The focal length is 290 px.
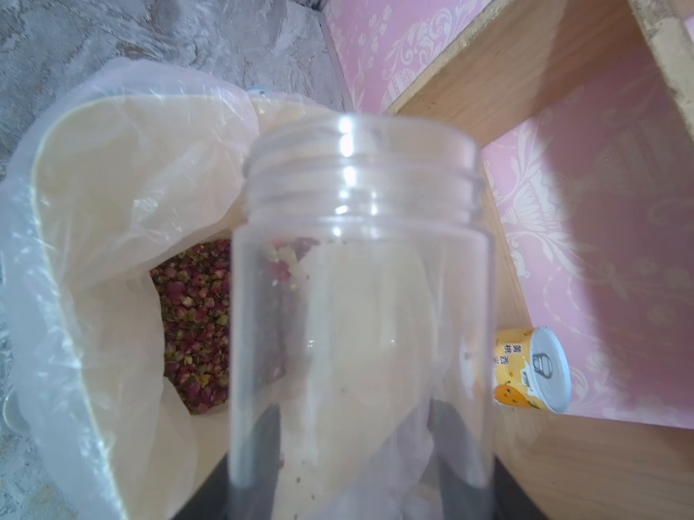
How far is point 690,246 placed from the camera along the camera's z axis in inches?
11.92

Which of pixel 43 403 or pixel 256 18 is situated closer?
pixel 43 403

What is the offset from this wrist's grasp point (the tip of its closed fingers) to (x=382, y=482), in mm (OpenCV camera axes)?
(3, -11, -42)

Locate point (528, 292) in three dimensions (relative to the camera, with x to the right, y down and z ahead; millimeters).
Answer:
(276, 46, 437)

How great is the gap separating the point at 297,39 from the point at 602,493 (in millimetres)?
766

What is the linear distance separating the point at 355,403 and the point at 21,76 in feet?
1.657

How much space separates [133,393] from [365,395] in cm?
11.6

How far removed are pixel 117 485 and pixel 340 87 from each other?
0.677m

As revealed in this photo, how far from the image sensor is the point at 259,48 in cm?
53.1

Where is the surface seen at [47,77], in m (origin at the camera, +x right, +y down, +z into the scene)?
(-0.346, -0.197, 0.345)

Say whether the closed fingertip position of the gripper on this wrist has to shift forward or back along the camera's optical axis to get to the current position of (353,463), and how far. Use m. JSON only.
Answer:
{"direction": "back", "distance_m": 0.041}

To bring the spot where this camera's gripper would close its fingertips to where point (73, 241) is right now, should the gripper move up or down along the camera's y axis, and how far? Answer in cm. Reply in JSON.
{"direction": "up", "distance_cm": 5.6}

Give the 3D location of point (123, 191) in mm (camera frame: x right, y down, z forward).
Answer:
(-109, -31, 145)

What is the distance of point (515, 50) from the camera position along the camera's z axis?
26.7cm

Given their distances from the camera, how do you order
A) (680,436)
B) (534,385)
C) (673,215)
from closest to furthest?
(534,385) < (680,436) < (673,215)

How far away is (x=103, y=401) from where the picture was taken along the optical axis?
0.112 metres

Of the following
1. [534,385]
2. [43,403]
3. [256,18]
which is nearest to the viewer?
[43,403]

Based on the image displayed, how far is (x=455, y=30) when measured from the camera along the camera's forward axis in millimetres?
456

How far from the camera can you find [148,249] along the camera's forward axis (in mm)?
150

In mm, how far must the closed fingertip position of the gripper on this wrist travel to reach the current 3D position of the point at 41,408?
106

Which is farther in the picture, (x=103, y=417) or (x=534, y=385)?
(x=534, y=385)

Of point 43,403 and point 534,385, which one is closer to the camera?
point 43,403

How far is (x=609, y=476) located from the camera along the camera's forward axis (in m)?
0.259

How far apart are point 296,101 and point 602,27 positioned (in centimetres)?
29.8

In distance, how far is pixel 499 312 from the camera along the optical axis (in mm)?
367

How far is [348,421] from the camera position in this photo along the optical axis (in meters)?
0.056

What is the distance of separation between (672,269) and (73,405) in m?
0.508
